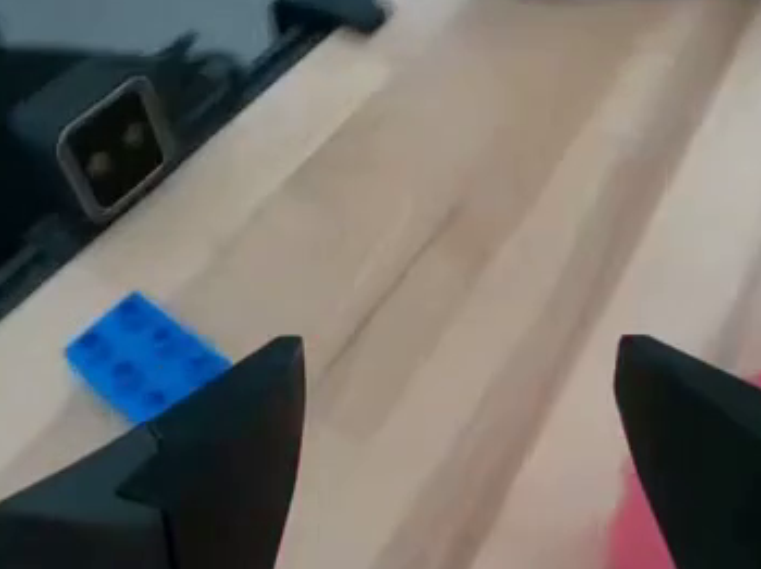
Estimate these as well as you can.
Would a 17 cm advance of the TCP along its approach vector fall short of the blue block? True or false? False
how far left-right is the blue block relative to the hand 9.3 cm left
